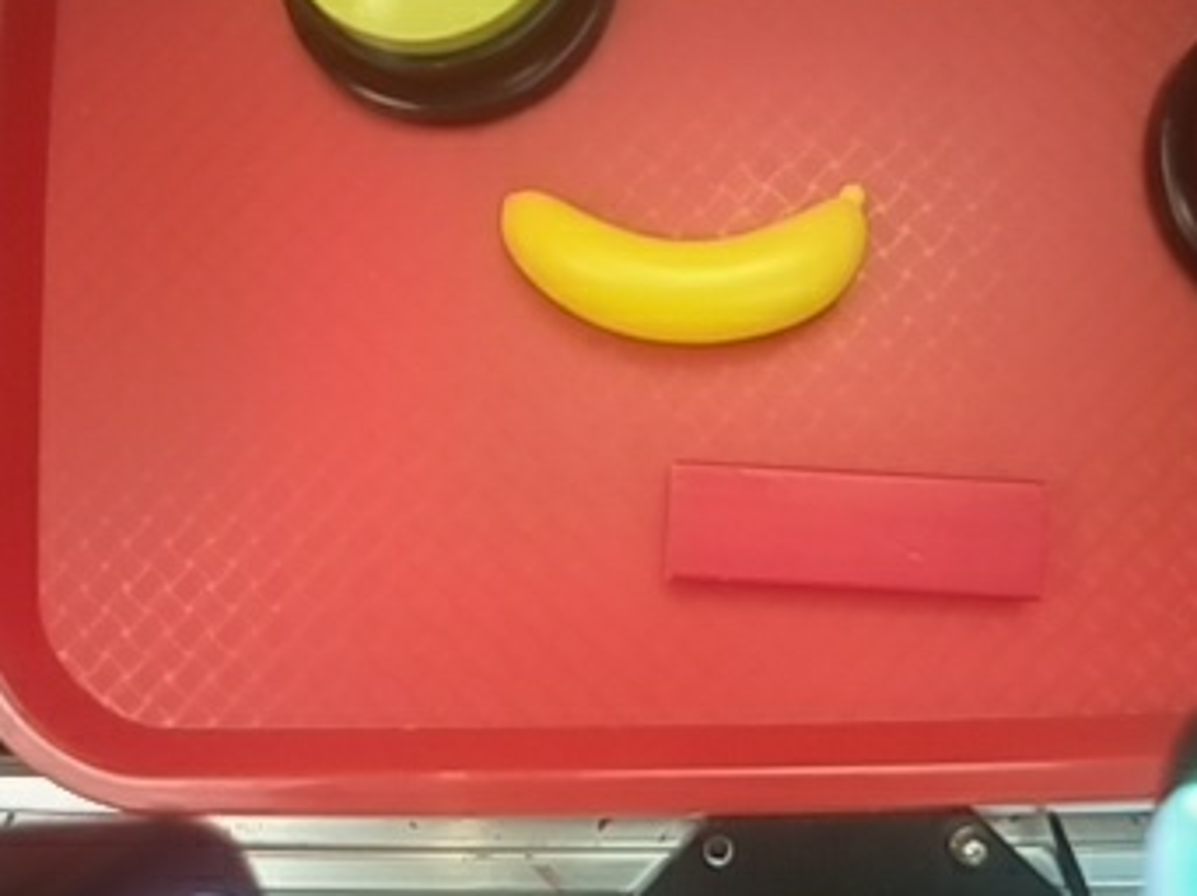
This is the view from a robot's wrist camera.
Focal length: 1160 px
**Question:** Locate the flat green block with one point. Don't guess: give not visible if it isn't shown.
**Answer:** not visible

